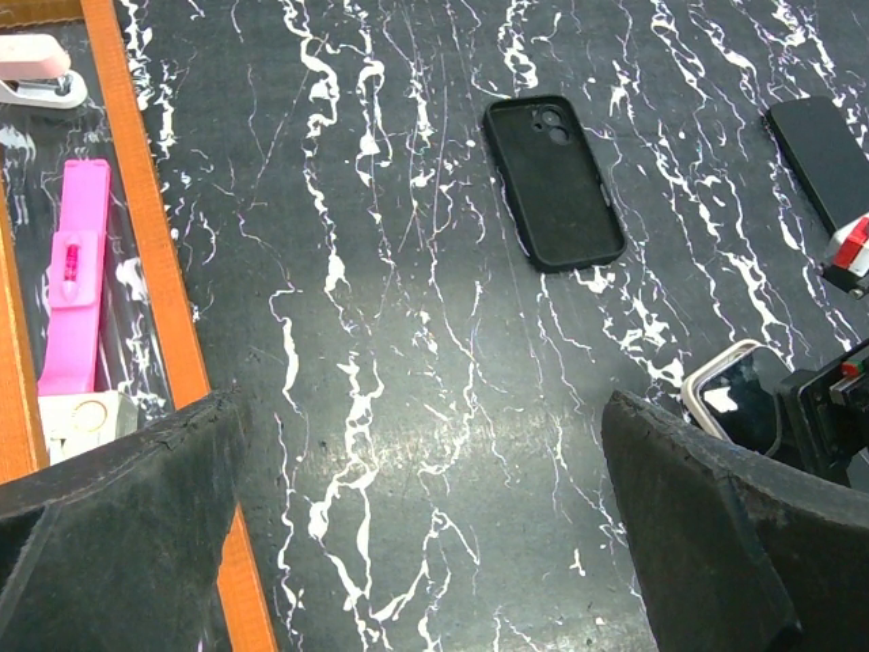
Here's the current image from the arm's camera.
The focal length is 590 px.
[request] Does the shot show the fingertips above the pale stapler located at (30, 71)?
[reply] No.
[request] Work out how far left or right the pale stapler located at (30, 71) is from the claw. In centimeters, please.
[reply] I'd say 25.0 centimetres to the left.
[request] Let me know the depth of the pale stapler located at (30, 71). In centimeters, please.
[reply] Depth: 36.2 centimetres.
